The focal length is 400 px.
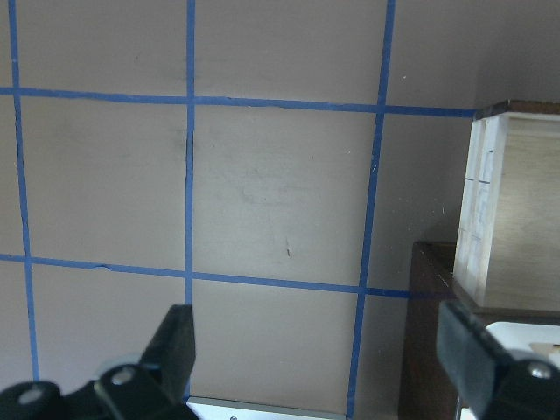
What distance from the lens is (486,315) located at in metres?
0.337

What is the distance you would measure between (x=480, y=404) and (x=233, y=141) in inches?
18.26

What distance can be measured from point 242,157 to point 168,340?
435 millimetres

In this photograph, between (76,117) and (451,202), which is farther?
(76,117)

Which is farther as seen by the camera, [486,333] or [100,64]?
[100,64]

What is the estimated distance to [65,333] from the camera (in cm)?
59.9

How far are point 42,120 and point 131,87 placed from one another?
138mm

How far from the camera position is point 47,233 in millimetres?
579

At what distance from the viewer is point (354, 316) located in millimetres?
550

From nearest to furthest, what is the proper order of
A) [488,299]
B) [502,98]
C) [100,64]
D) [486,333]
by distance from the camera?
[486,333] < [488,299] < [502,98] < [100,64]

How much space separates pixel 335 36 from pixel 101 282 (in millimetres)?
463

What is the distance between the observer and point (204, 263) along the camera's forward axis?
56.1 centimetres

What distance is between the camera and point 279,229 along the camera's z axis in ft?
1.784

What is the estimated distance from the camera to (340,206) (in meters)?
0.531

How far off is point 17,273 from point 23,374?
16.1 cm

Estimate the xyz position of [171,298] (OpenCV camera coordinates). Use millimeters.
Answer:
(-160, 127, 574)

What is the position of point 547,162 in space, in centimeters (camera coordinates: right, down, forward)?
(24.9, -4.4, 38.1)

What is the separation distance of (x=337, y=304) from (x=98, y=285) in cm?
34.2

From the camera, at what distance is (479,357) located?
11.0 cm

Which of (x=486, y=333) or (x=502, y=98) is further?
(x=502, y=98)

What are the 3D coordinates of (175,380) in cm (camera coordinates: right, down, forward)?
(-3.1, 4.8, 11.4)

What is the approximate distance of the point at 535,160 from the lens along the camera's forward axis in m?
0.382

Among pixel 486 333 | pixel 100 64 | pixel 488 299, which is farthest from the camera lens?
pixel 100 64
